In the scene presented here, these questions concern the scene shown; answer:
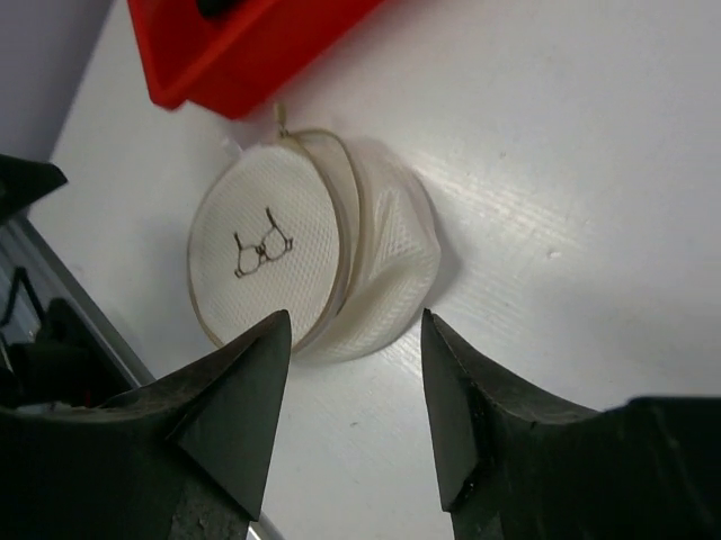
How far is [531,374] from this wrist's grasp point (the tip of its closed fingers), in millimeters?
156

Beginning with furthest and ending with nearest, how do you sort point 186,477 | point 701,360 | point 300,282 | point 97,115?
point 97,115 > point 300,282 > point 701,360 > point 186,477

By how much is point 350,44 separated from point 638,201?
0.245 m

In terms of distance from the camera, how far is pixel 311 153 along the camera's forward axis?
306mm

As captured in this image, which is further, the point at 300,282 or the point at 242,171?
the point at 242,171

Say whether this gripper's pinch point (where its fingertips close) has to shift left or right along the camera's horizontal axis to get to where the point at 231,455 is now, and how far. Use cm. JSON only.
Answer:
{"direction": "left", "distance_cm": 2.2}

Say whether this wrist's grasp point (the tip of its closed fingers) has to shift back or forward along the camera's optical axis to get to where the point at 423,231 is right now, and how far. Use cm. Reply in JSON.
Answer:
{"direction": "forward", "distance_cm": 12.4}

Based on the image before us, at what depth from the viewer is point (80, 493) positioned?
1.91 inches

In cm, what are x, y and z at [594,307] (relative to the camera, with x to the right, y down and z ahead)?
(12.6, 2.3, 24.7)

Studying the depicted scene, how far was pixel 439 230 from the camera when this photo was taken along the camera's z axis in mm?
299

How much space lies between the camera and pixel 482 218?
28.5cm

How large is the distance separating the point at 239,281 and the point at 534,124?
233 mm

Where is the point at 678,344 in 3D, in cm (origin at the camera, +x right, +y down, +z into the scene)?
(15.9, 4.0, 22.6)

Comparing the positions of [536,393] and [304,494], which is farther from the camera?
[304,494]

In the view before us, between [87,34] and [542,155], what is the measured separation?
0.612 m

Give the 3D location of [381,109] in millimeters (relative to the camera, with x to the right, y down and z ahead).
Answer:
(9, -119, 333)

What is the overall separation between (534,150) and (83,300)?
497mm

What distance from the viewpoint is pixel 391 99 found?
12.99 inches

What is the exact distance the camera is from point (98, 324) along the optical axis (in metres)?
0.478

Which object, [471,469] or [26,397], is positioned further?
[26,397]

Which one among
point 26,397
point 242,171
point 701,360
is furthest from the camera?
point 26,397

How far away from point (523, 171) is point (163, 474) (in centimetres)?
26.4

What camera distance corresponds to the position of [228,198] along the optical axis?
0.348 meters

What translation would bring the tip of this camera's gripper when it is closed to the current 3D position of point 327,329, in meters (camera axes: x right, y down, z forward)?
(-0.023, 0.022, 0.146)

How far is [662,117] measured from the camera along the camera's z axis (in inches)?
9.50

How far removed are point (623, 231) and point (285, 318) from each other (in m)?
0.201

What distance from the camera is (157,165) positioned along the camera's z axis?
18.30 inches
